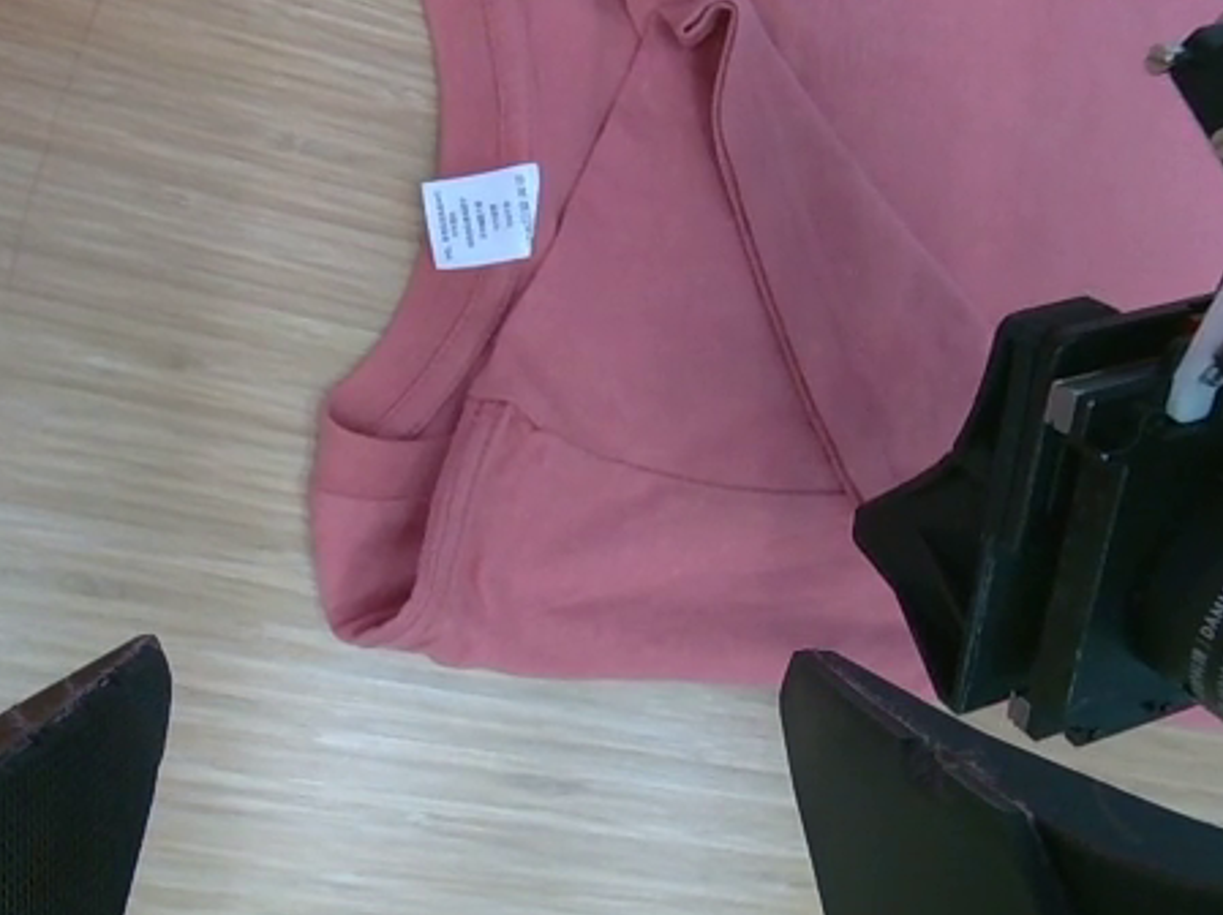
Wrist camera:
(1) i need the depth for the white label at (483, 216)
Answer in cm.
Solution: 31.1 cm
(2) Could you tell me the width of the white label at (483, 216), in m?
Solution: 0.032 m
